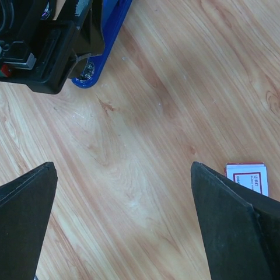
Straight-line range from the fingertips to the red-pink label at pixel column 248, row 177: 0.172 m.
